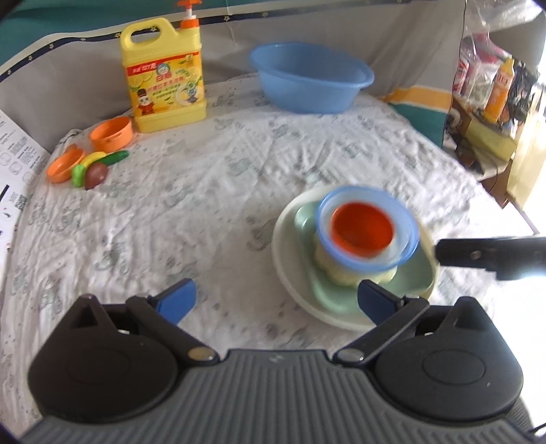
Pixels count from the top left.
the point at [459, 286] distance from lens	0.24 m
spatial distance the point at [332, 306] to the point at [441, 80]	0.62 m
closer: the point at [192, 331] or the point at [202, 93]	the point at [192, 331]
